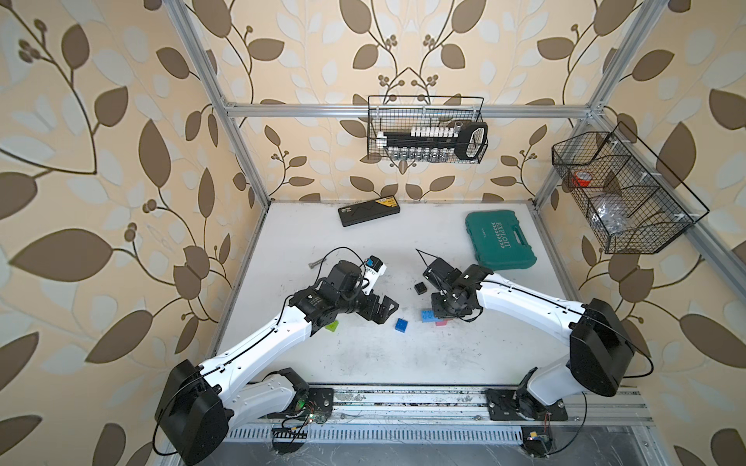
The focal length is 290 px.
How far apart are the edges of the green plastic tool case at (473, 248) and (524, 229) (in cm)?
22.2
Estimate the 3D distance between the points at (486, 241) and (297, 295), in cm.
72.3
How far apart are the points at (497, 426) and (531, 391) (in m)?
0.173
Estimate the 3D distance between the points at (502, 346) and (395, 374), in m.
0.331
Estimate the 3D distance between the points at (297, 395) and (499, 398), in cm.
51.8
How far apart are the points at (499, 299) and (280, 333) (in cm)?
40.8
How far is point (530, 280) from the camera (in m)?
1.000
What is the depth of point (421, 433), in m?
0.718
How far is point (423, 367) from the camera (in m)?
0.825
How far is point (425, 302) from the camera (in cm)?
94.8
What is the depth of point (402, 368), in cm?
81.9
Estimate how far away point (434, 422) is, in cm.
73.2
